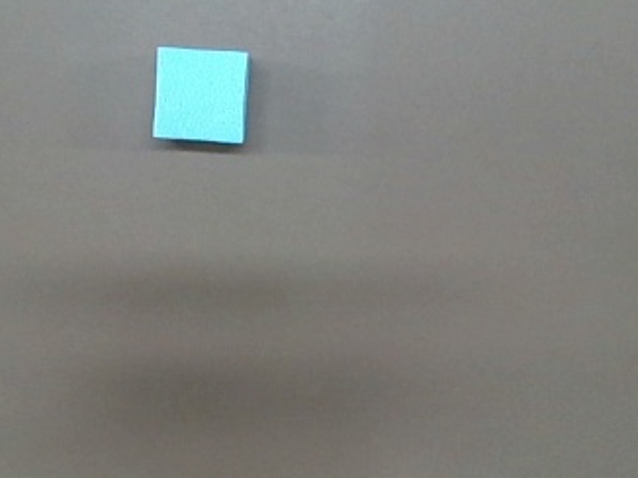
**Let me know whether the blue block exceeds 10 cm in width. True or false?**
False

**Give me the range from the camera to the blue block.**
51.1 cm

